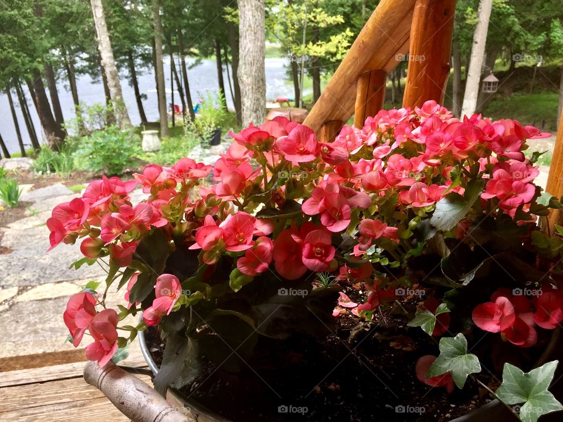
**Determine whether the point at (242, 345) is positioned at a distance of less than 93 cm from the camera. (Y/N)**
Y

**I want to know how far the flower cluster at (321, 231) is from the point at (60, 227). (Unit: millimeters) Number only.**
280

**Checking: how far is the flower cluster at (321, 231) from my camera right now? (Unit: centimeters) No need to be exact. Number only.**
59

